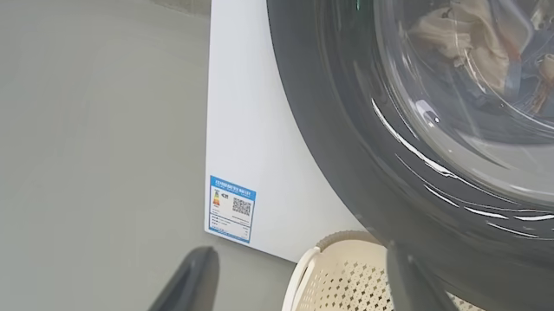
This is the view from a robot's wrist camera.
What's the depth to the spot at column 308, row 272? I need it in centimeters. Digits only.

47.5

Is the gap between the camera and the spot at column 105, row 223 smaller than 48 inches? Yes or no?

Yes.

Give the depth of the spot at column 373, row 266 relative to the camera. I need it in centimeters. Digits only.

52.3

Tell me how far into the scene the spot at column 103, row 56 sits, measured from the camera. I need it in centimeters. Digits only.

98.2

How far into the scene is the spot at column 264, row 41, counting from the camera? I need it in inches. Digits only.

16.8

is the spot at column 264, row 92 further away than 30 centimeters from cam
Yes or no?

Yes.

